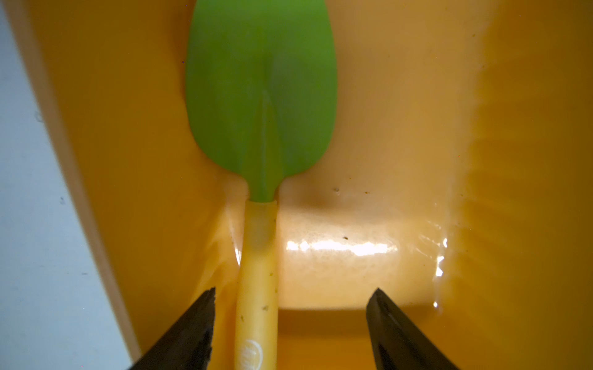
Distance from the fingertips to the shovel seen at x=261, y=96: 0.087 m.
